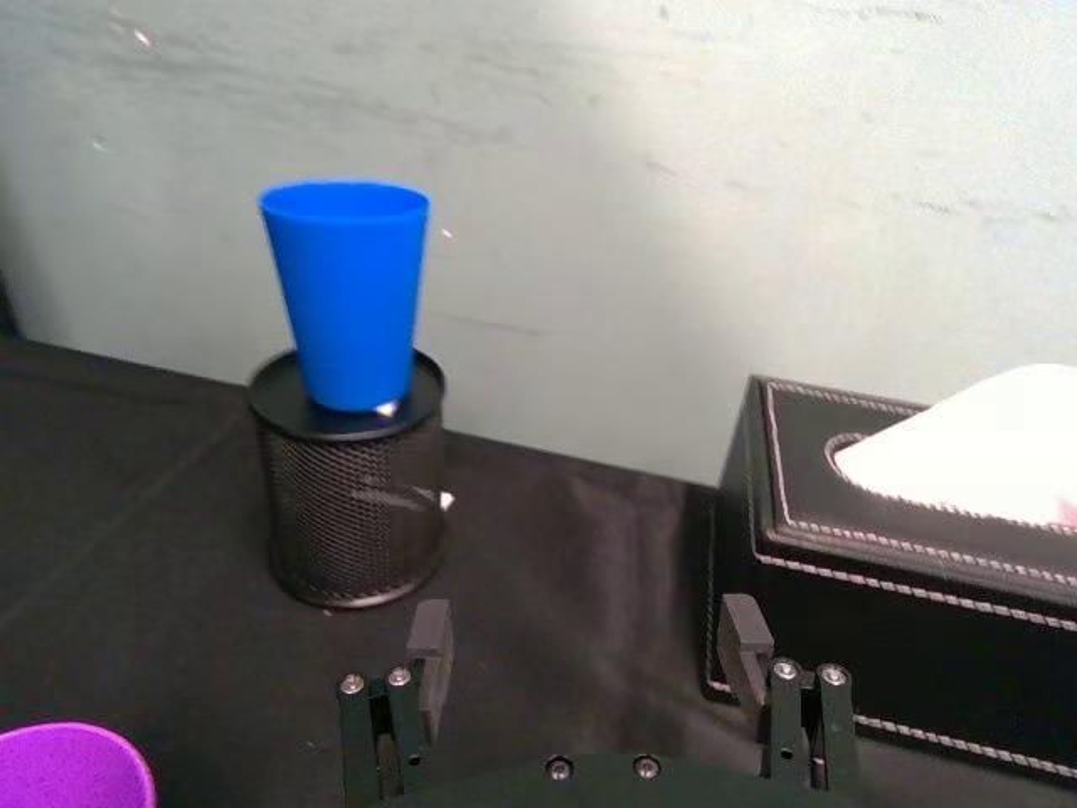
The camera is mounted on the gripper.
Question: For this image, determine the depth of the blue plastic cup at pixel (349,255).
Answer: approx. 9.1 inches

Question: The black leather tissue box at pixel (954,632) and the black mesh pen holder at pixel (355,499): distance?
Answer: approx. 9.0 inches

